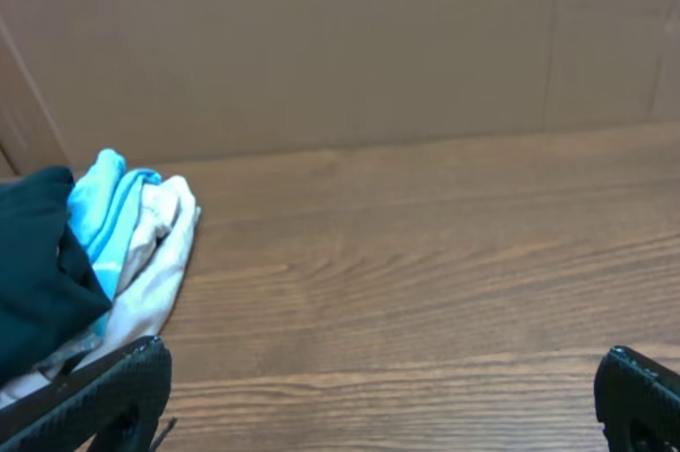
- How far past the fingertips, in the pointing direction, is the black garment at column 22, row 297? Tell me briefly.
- 121 mm along the approach axis.
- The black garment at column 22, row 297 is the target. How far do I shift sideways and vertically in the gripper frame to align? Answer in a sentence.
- It's 195 mm to the left and 78 mm down in the gripper's frame.
